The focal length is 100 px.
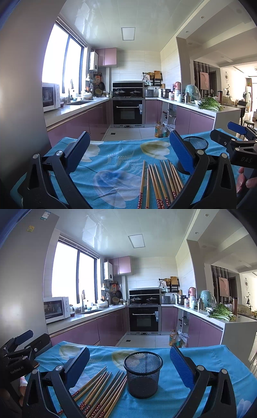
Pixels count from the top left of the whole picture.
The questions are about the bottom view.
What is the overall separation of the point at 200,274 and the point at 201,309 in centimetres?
82.8

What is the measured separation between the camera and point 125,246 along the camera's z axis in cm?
191.5

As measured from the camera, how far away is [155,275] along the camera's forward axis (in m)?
2.680

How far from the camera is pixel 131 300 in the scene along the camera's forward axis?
2661 mm

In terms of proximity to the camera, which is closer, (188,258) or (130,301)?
(188,258)

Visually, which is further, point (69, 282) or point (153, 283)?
point (153, 283)

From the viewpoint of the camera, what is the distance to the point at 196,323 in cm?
98.1

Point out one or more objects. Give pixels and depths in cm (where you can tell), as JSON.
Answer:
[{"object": "blue flowery cloth", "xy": [200, 361], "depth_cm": 27.8}, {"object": "black mesh cup", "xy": [143, 376]}]

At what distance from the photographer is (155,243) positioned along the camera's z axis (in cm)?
171.2

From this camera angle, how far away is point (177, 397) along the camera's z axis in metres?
0.169

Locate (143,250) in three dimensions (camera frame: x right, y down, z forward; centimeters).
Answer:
(37.7, -186.6, 212.2)

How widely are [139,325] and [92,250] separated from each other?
2.295 m

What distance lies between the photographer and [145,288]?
2731 mm

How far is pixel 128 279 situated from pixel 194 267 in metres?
2.010

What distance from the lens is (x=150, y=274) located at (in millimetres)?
2711

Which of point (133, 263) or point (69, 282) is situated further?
point (133, 263)

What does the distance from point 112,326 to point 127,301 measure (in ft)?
4.269

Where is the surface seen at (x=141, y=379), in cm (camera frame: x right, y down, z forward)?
(2.5, 12.2, 17.6)
